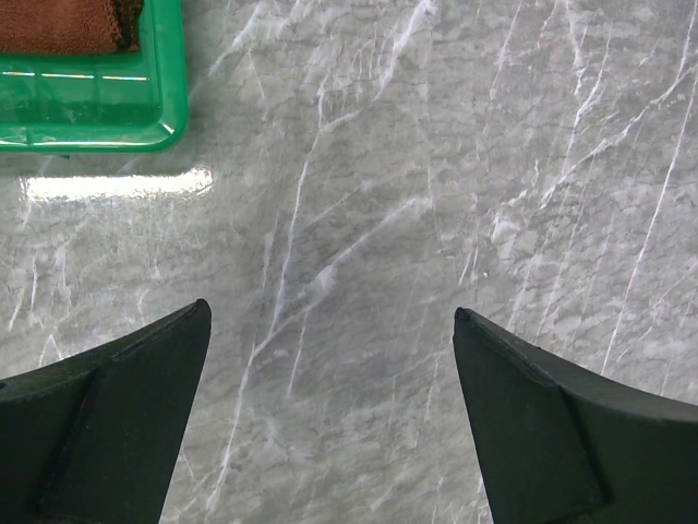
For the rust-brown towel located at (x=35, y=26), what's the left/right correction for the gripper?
15.1 cm to the left.
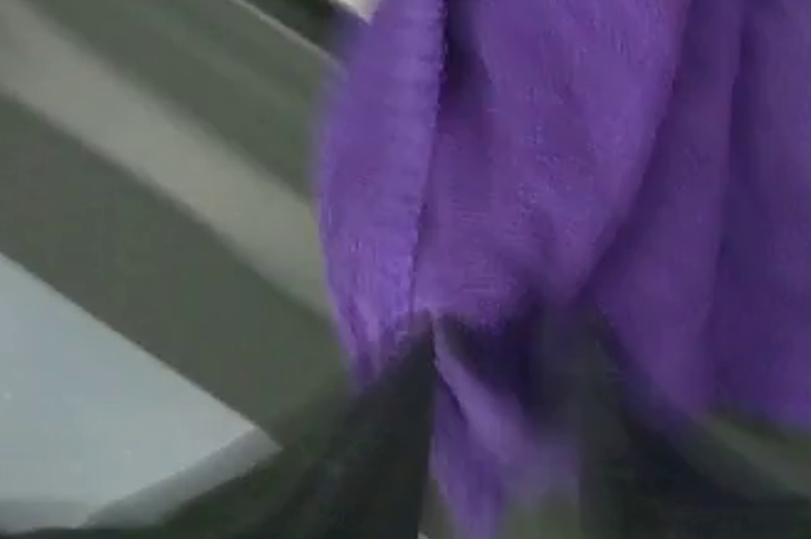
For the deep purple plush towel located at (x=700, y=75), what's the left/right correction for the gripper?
3.6 cm to the right.
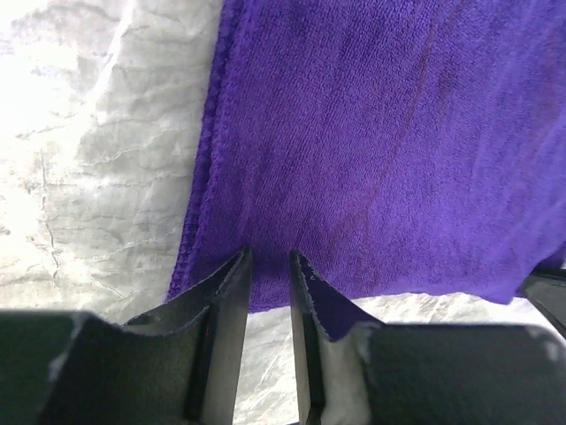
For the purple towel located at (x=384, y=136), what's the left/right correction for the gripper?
4.7 cm to the right.
